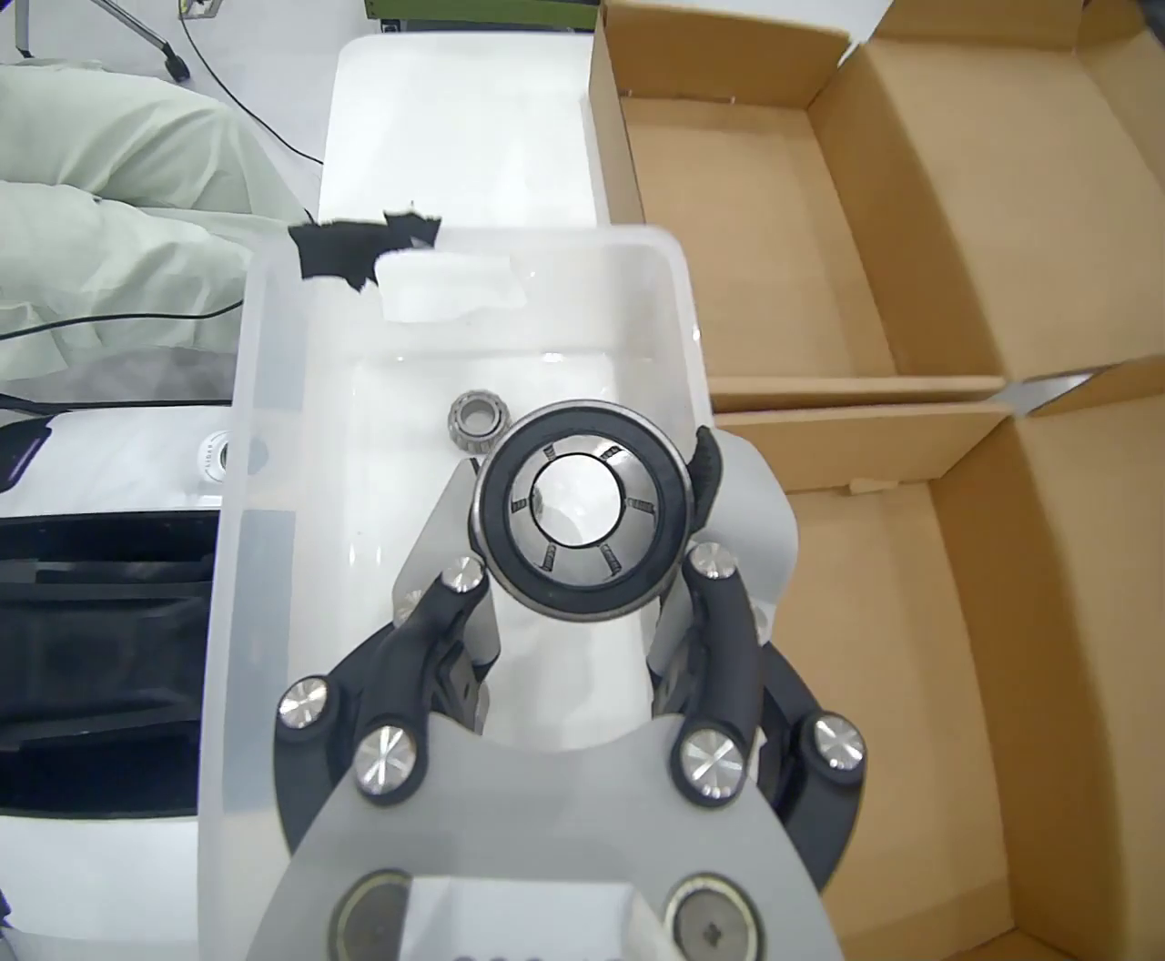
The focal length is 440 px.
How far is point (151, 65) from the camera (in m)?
1.048
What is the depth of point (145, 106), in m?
0.458
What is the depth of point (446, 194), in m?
0.320
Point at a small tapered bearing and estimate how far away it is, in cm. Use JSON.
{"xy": [473, 425], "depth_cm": 26.7}
